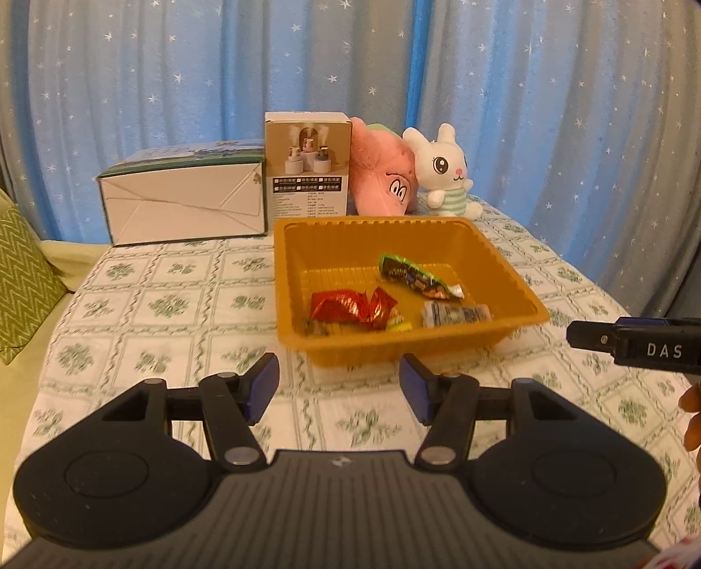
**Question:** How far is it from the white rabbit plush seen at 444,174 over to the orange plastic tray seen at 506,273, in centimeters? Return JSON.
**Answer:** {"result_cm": 23.7}

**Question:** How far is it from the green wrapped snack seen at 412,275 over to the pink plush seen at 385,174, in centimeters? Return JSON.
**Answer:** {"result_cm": 22.4}

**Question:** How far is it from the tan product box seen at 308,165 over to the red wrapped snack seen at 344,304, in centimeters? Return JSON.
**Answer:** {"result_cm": 25.9}

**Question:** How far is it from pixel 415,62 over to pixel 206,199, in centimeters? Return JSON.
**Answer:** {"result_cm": 52.9}

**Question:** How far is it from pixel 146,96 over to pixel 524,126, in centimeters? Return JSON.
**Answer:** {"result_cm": 99.1}

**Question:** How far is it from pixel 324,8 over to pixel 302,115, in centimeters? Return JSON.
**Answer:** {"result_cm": 36.9}

